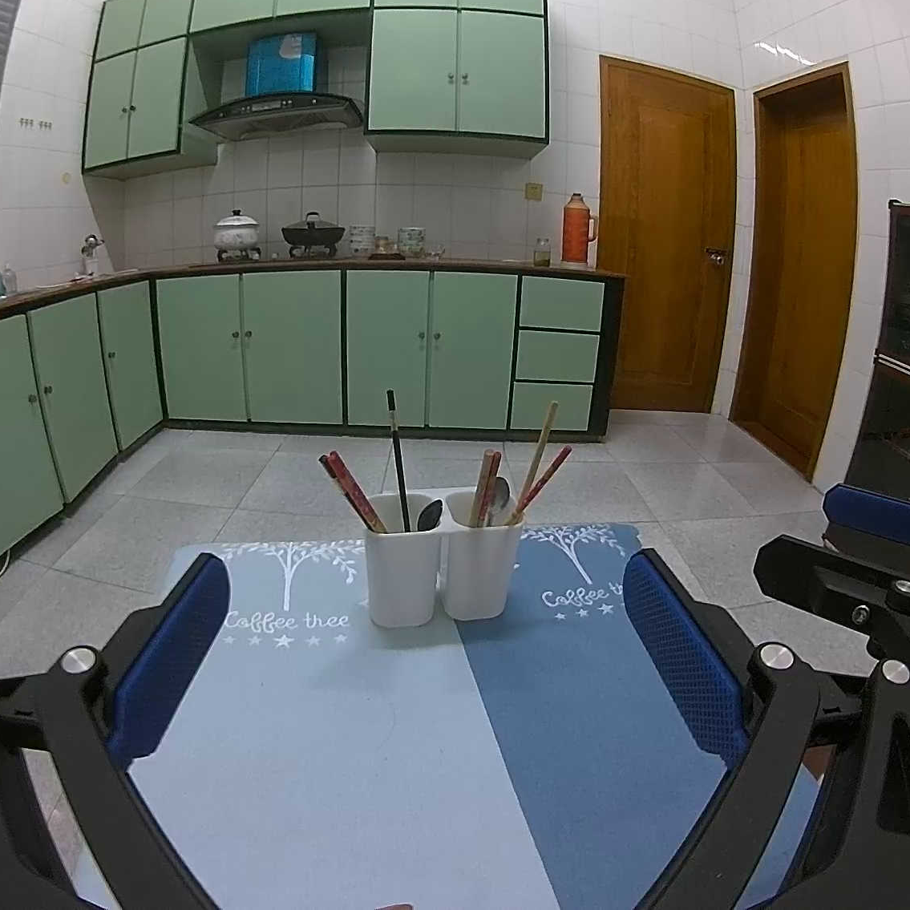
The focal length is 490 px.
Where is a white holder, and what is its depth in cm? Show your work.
Pixel: (401, 560)
Opposite edges: (366, 560), (439, 560)
Apparent size = 439 − 366 = 73 px
Physical size ≈ 6.7 cm
Depth = focal length × physical size ÷ apparent size = 490 × 6.7 ÷ 73 = 45.0 cm
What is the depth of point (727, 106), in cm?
207.1
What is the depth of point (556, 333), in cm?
203.5
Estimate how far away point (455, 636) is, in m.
0.456
